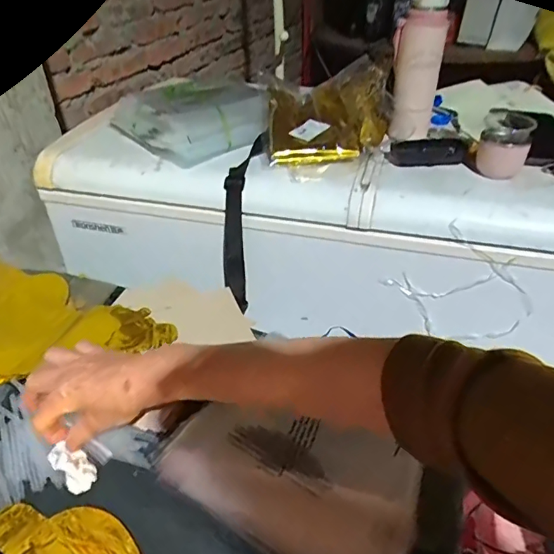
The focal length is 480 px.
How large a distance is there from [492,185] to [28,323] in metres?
0.66

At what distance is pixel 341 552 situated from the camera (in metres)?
0.46

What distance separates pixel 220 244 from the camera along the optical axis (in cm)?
74.1

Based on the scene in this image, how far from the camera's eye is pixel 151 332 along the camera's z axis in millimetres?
605

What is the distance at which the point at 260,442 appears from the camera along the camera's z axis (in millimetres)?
504

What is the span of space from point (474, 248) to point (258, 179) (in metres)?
0.31

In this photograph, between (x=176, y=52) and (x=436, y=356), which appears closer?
(x=436, y=356)

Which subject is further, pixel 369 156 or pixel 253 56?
pixel 253 56

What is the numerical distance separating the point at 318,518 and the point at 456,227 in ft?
1.28

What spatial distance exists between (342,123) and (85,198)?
419mm

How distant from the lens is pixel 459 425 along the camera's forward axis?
12.53 inches

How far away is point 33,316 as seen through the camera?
66.7 centimetres

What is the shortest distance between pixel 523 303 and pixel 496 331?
0.06m

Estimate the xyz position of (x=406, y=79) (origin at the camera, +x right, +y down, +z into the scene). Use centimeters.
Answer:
(20.7, -31.6, 77.2)

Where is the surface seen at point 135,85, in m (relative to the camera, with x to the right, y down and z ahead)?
(-0.403, -0.546, 1.378)

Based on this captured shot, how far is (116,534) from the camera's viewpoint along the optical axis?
0.43 metres

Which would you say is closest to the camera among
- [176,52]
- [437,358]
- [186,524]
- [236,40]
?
[437,358]

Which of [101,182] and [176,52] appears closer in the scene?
[101,182]

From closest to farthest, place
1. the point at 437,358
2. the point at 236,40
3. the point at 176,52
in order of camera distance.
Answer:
1. the point at 437,358
2. the point at 176,52
3. the point at 236,40

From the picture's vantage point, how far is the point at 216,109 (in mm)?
755

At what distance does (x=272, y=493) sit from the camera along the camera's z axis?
1.579 ft

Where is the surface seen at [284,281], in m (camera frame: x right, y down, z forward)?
(0.012, 0.007, 0.759)

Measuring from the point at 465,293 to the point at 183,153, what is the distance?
1.555 feet
